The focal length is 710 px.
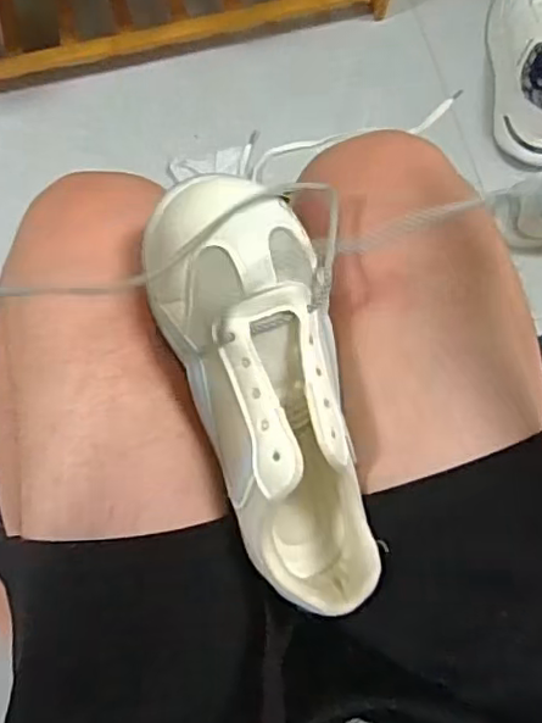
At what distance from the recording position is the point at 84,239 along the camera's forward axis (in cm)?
42.1

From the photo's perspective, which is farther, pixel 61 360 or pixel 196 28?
pixel 196 28

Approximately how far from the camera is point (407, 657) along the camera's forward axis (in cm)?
42.2

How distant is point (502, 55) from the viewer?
2.948ft

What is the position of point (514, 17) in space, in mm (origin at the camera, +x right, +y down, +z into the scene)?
(312, -441, 886)

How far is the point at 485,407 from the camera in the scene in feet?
1.359

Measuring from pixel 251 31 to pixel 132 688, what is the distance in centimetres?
81.5

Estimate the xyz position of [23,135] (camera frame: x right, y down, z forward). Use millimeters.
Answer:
(-303, -277, 842)

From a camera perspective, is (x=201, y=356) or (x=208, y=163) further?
(x=208, y=163)

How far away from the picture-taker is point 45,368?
16.23 inches

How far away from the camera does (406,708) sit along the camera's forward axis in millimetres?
410

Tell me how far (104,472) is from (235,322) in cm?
11.3

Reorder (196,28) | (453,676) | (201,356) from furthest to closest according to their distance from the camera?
(196,28), (453,676), (201,356)

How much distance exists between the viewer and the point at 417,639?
1.394ft

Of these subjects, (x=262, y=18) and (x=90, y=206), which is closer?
(x=90, y=206)

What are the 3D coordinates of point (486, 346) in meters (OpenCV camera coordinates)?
(0.126, -0.010, 0.426)

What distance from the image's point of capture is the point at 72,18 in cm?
98.5

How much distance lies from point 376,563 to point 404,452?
6.4 centimetres

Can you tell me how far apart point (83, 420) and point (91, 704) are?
15.4 cm

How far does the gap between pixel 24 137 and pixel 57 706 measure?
25.80 inches

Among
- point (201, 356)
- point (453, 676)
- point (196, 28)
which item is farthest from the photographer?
point (196, 28)

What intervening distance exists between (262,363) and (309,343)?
1.18 inches

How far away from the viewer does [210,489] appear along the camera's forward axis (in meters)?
0.418
